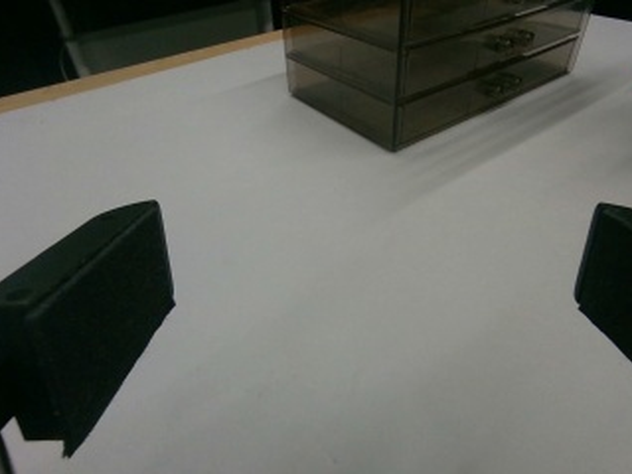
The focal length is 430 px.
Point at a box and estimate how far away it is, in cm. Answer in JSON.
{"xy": [437, 60], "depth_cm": 28.5}
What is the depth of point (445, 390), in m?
0.168
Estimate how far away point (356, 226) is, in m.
0.246
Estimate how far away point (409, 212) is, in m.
0.255
